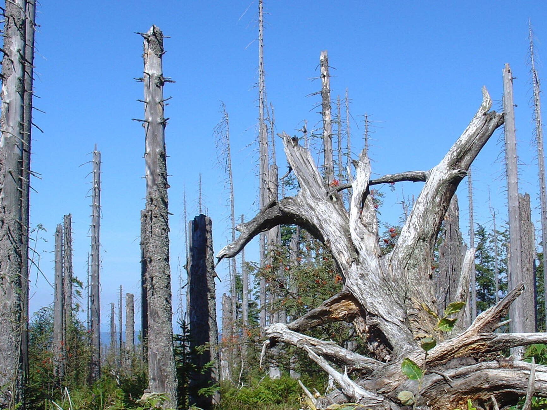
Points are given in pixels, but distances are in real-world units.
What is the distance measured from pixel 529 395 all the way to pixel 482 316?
1.10m

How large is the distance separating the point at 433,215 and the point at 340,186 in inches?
56.0

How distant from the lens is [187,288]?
10931mm

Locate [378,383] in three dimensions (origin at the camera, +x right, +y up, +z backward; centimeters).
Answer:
(94, -160, -453)

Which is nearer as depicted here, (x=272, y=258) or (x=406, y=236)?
(x=406, y=236)

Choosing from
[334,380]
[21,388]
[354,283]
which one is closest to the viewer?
[334,380]

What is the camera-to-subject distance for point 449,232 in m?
16.2

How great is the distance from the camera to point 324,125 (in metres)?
18.4

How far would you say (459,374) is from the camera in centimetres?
425

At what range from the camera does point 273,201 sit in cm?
702

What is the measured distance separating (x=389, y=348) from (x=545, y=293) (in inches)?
1188

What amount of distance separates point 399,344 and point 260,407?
6.73 metres

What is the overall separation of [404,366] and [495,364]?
4.35 ft

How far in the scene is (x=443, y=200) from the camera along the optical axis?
6.00 metres

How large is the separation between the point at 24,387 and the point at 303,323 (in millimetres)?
4217

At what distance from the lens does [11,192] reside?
9.31 m

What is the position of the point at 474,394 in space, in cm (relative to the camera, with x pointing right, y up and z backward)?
(170, -161, -422)

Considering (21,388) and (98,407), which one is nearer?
(21,388)

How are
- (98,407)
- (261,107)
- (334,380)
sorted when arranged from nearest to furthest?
(334,380) → (98,407) → (261,107)

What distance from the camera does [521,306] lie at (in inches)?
618

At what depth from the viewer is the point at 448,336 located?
4883 millimetres

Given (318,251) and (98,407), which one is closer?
(98,407)

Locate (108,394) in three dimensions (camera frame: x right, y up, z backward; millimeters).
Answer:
(-3071, -3545, -9765)
